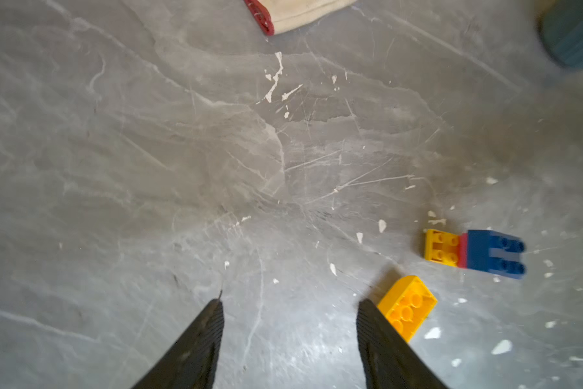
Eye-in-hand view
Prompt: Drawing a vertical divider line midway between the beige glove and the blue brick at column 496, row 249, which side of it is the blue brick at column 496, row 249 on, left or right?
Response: Right

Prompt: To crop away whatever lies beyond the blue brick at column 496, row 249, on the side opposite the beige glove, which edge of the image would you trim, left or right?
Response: Right

